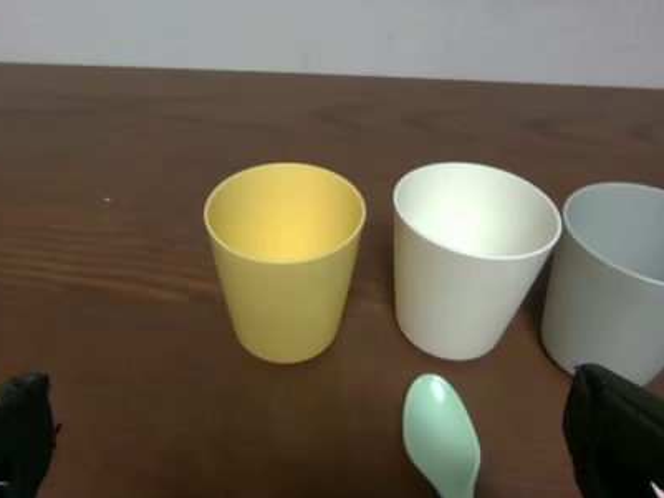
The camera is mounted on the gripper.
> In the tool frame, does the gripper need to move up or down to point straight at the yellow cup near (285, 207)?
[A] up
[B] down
[B]
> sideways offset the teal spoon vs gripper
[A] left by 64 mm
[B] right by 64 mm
[B]
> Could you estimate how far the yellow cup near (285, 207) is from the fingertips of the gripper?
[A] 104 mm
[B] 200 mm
[B]
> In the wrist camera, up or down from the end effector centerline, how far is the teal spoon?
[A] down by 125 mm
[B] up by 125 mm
[A]
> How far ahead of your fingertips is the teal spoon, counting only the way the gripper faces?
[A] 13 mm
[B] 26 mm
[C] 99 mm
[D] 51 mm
[C]
